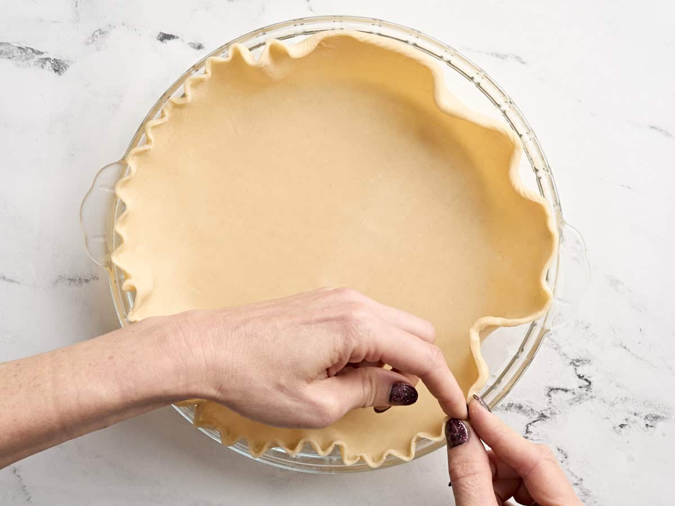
Looking at the glass pie dish, how wide is it (inches)?
11
How far away from the viewer does the glass pie dish sit (inches)?
21
Could you estimate how far the raw pie dough is from the camera (inches)?
20
What's the distance from my viewpoint to the pie dish handle @ (569,276) (inches)?
21
width of the raw pie dough (inches)?
10
